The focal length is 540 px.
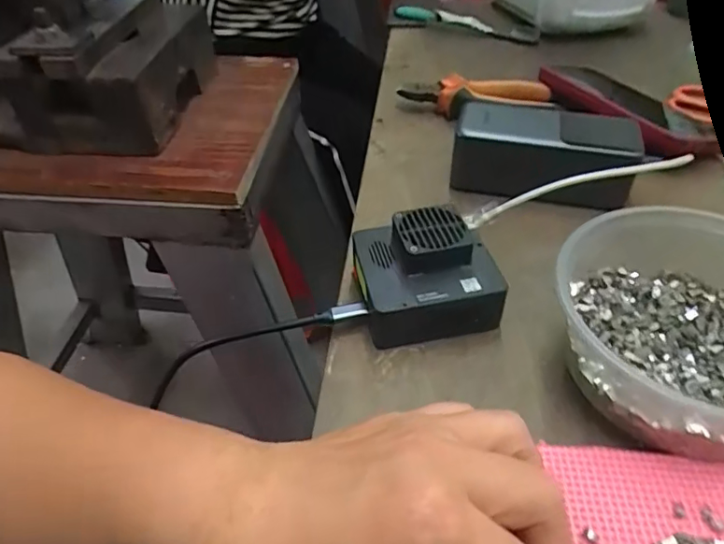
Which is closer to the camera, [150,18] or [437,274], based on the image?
[437,274]

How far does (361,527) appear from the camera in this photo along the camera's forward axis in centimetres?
16.4

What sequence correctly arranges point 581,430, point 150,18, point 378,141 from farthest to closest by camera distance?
point 150,18
point 378,141
point 581,430

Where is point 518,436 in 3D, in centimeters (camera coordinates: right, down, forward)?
(5.8, 6.0, 19.9)

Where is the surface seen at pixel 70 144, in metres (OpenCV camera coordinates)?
(-0.286, -0.125, 0.534)

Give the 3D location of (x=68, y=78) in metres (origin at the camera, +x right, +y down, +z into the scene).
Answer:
(-0.261, -0.173, 0.485)

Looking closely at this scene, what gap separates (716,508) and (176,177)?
1.573ft

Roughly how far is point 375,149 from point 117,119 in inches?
10.18

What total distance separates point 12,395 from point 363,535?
0.686 feet

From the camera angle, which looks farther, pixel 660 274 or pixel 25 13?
pixel 25 13

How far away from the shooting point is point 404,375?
0.999ft

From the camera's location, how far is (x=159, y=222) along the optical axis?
526mm

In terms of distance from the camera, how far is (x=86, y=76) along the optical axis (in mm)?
482

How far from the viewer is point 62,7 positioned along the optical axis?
534 mm

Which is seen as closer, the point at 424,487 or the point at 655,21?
the point at 424,487

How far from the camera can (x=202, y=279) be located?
1.903 feet

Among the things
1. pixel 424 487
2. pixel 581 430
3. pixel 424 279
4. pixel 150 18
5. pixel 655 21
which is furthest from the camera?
pixel 655 21

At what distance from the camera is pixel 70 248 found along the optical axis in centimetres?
101.0

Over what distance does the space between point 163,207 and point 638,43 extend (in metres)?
0.584

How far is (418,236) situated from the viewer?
1.037ft

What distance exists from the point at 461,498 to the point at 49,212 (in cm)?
50.5

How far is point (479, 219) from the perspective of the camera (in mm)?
343

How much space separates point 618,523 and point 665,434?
0.149 ft
